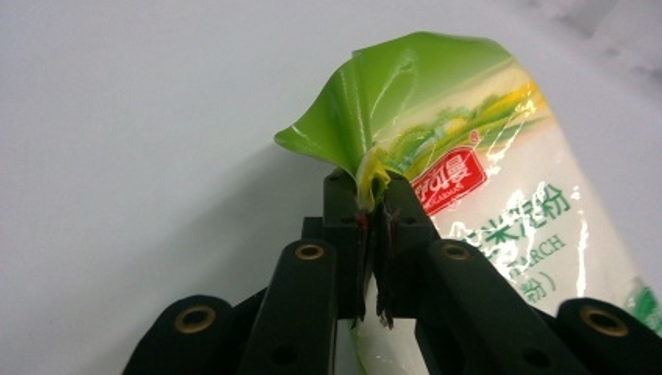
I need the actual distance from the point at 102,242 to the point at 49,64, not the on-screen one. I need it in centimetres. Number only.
13.1
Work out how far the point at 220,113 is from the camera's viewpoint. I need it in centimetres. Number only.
20.2
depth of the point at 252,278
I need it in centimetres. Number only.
15.8
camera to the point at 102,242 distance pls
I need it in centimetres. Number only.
15.8
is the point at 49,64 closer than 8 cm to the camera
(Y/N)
N.
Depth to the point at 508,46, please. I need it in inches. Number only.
10.3
